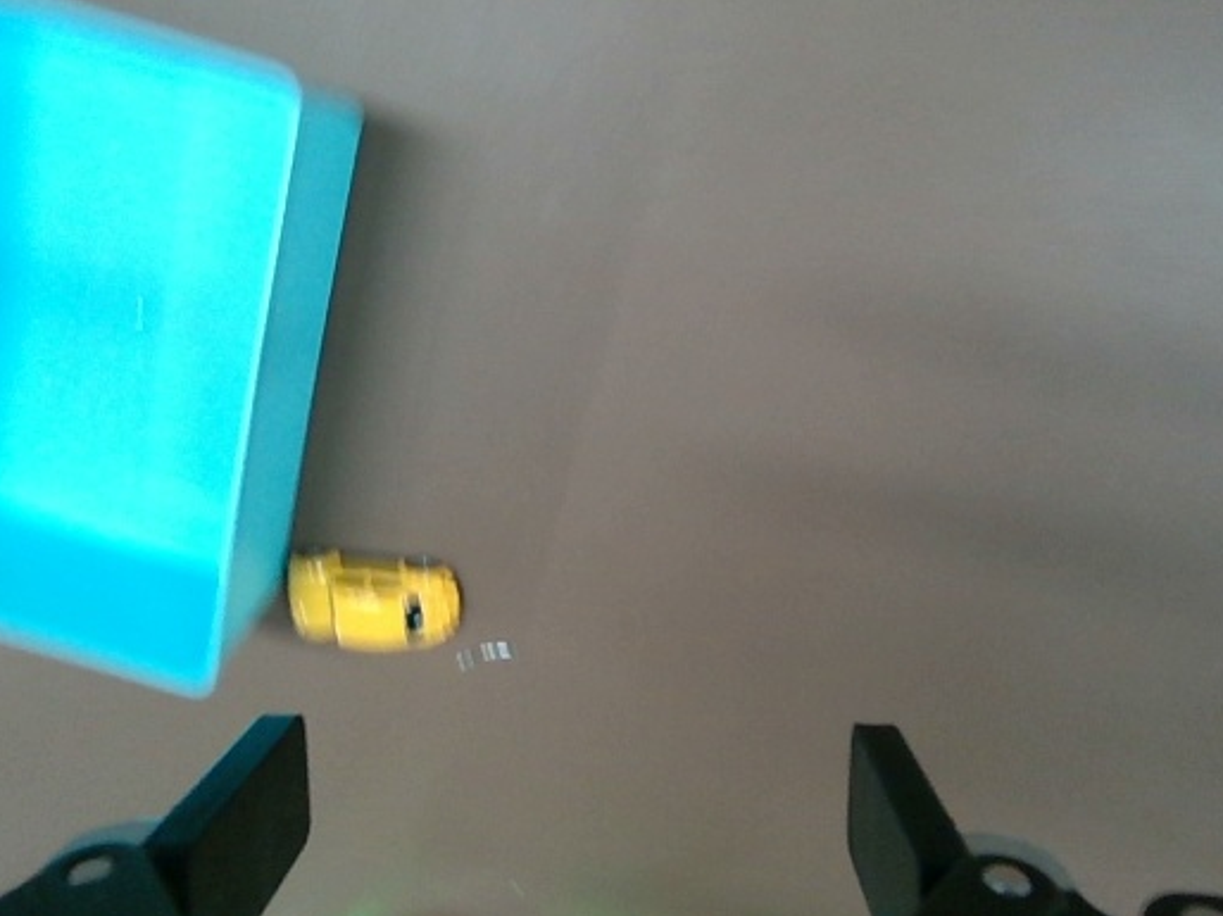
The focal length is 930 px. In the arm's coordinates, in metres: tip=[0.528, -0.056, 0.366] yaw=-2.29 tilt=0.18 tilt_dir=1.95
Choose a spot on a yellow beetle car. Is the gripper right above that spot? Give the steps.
Yellow beetle car: at (353, 600)
Spot straight below the gripper: (675, 371)
Error right in the picture ≈ -0.192 m
Error up in the picture ≈ -0.133 m
Picture right, in the arm's axes = (cos(yaw), sin(yaw)) = (cos(-2.29), sin(-2.29)) = (-0.659, -0.752)
Picture up, in the arm's axes = (-sin(yaw), cos(yaw)) = (0.752, -0.659)
Move = error right × picture right + error up × picture up = -0.192 × (-0.659, -0.752) + (-0.133) × (0.752, -0.659) = (0.027, 0.232) m
New position = tip + move = (0.528, -0.056) + (0.027, 0.232) = (0.555, 0.176) m
Length of the move = √(0.027² + 0.232²) = 0.234 m
Lined up (within 0.02 m)? 0.234 ≥ 0.02, so no
